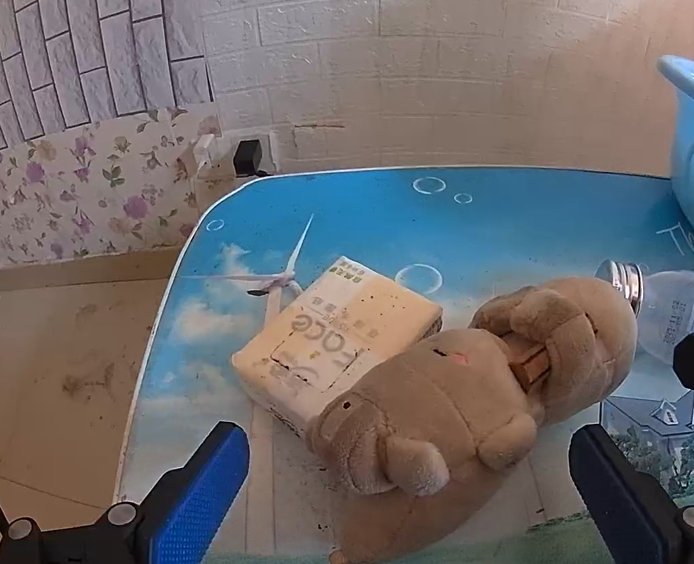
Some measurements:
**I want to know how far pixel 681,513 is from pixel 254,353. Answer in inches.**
5.2 in

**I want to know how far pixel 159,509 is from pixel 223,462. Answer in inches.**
1.0 in

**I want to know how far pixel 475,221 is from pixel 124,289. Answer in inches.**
40.6 in

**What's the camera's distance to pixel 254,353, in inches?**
5.4 in

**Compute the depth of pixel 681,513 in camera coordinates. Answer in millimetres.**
53 mm

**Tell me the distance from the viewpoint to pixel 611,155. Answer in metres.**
0.701 m

